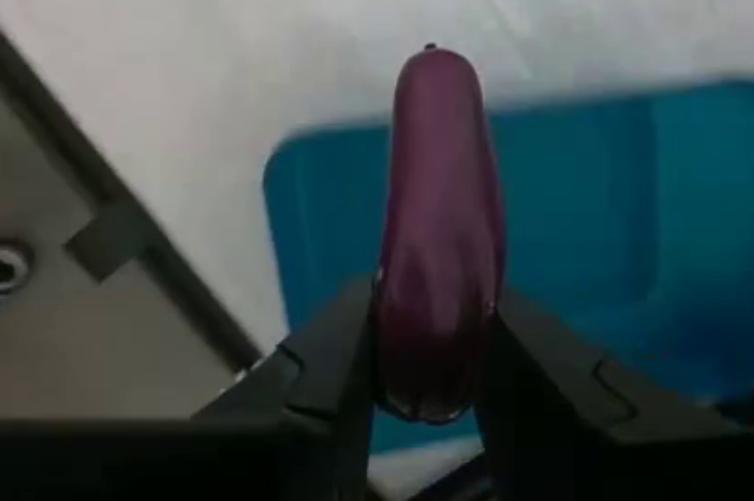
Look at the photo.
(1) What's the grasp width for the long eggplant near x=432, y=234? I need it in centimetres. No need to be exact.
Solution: 2 cm
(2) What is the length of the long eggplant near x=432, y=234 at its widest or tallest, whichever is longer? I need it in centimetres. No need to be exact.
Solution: 6 cm
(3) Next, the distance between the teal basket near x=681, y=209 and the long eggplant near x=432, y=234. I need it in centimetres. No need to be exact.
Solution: 24 cm
